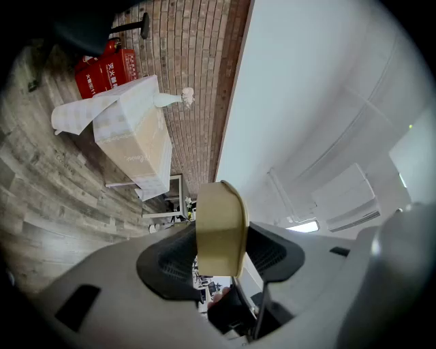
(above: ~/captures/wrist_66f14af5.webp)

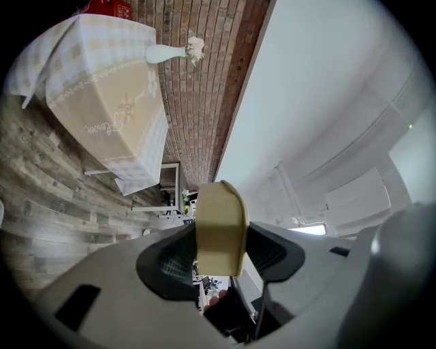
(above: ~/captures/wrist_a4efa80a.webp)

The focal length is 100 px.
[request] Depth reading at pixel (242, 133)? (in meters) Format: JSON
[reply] {"estimate_m": 1.21}
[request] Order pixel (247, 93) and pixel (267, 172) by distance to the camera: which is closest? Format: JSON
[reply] {"estimate": "pixel (247, 93)"}
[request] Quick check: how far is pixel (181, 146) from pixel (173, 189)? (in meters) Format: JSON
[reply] {"estimate_m": 1.63}
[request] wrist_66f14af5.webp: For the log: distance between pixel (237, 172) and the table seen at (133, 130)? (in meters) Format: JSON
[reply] {"estimate_m": 1.98}
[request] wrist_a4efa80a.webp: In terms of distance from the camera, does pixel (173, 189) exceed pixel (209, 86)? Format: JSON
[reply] {"estimate": true}
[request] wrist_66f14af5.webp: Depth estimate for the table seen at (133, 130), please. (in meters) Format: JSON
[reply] {"estimate_m": 0.37}
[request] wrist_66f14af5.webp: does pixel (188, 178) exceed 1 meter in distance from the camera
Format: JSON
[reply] {"estimate": true}
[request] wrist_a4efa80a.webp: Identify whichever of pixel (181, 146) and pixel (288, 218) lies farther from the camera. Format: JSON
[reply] {"estimate": "pixel (288, 218)"}
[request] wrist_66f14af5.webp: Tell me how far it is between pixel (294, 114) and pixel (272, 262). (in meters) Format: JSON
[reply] {"estimate_m": 1.76}
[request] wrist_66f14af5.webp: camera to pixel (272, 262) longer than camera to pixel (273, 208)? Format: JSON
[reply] {"estimate": false}
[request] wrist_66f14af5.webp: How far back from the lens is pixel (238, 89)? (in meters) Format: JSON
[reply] {"estimate_m": 0.83}
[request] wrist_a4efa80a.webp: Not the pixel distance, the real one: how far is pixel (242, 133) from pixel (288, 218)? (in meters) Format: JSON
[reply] {"estimate_m": 2.33}
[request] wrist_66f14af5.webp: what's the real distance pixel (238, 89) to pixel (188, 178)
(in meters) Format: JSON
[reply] {"estimate_m": 1.91}
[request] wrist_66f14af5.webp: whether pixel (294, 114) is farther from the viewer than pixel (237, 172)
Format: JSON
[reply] {"estimate": false}
